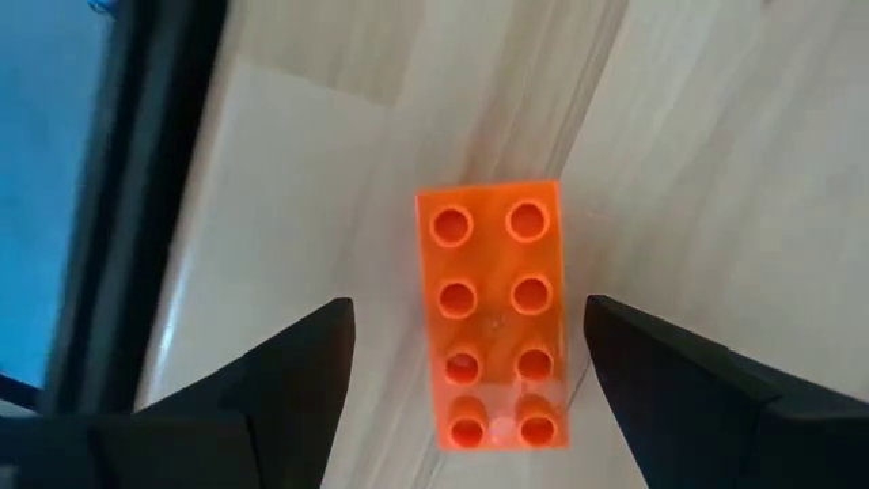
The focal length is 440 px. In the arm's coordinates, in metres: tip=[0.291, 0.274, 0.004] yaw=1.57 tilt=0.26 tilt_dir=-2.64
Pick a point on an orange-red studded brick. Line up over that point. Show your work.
Orange-red studded brick: pixel (492, 315)
Where the gripper would land: (475, 315)
Error right in the picture ≈ 0.004 m
Error up in the picture ≈ 0.004 m
Picture right, in the arm's axes = (cos(yaw), sin(yaw)) = (cos(1.57), sin(1.57)) = (0.001, 1.000)
Picture up, in the arm's axes = (-sin(yaw), cos(yaw)) = (-1.000, 0.001)
Move = error right × picture right + error up × picture up = 0.004 × (0.001, 1.000) + 0.004 × (-1.000, 0.001) = (-0.004, 0.004) m
New position = tip + move = (0.291, 0.274) + (-0.004, 0.004) = (0.287, 0.278) m
Length of the move = √((-0.004)² + 0.004²) = 0.006 m
Lined up before moving (within 0.02 m)? 0.006 < 0.02, so yes
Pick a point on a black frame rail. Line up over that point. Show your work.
Black frame rail: pixel (129, 204)
Where the gripper would land: (475, 315)
Error right in the picture ≈ -0.097 m
Error up in the picture ≈ 0.027 m
Picture right, in the arm's axes = (cos(yaw), sin(yaw)) = (cos(1.57), sin(1.57)) = (0.001, 1.000)
Picture up, in the arm's axes = (-sin(yaw), cos(yaw)) = (-1.000, 0.001)
Move = error right × picture right + error up × picture up = -0.097 × (0.001, 1.000) + 0.027 × (-1.000, 0.001) = (-0.027, -0.097) m
New position = tip + move = (0.291, 0.274) + (-0.027, -0.097) = (0.264, 0.177) m
Length of the move = √((-0.027)² + (-0.097)²) = 0.101 m
Lined up before moving (within 0.02 m)? 0.101 ≥ 0.02, so no
